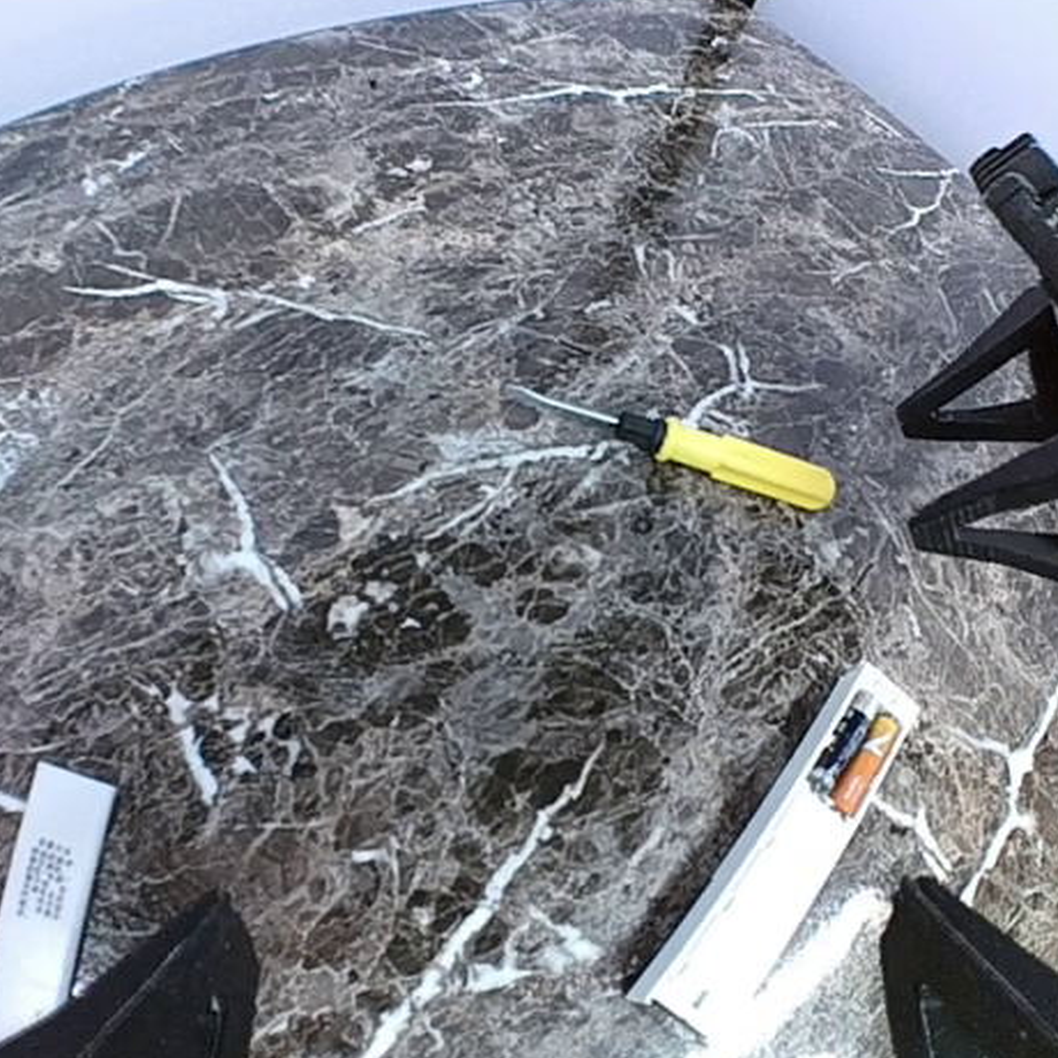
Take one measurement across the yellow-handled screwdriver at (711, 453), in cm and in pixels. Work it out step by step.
Actual size ~ 14.6 cm
Edges: (509, 386), (832, 494)
Size in the image = sqrt((832 - 509)**2 + (494 - 386)**2) = 341 px
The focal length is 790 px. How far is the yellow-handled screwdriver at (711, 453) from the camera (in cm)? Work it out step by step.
Distance from the camera = focal length * actual size / size in the image = 790 * 14.6 / 341 = 33.8 cm
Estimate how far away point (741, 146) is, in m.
0.481
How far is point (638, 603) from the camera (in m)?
0.294
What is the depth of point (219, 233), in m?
0.336
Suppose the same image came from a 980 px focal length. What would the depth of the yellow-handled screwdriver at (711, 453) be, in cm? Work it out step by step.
Distance from the camera = focal length * actual size / size in the image = 980 * 14.6 / 341 = 42.0 cm
